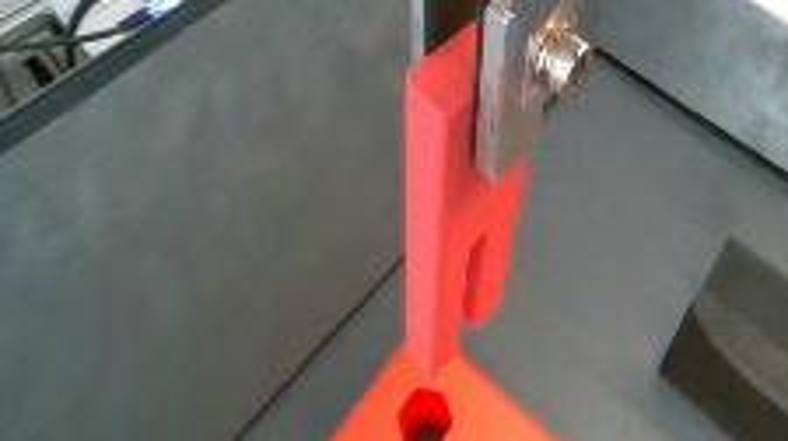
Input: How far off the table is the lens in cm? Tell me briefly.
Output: It's 40.0 centimetres up.
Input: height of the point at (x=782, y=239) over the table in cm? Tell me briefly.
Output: Its height is 0.0 centimetres.
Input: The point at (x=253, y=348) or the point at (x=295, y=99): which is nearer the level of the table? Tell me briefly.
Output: It's the point at (x=253, y=348).
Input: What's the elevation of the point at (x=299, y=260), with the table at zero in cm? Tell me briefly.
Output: It's 4.5 centimetres up.
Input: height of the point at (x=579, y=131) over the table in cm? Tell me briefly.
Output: Its height is 0.0 centimetres.
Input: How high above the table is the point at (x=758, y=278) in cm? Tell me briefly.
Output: Its height is 2.9 centimetres.
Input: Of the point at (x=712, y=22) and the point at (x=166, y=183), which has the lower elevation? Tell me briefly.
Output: It's the point at (x=712, y=22).
